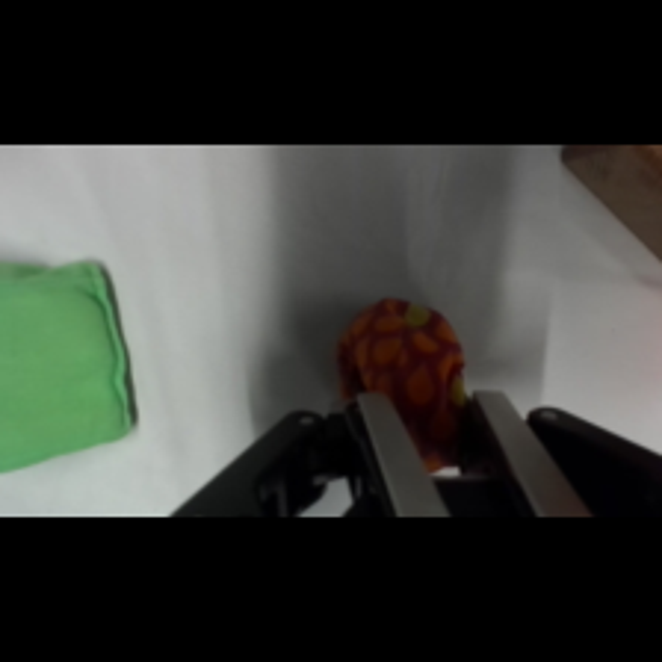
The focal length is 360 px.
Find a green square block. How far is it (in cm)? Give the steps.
Position in the image: (57, 364)
Edge pixels: (69, 264), (69, 450)
Apparent size = 450 - 264 = 186 px
Physical size ≈ 8.1 cm
Depth = focal length × physical size / apparent size = 360 × 8.1 / 186 = 15.7 cm
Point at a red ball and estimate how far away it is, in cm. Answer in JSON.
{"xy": [403, 362], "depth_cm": 12.2}
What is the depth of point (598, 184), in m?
0.15
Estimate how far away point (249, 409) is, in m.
0.18
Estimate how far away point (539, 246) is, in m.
0.16
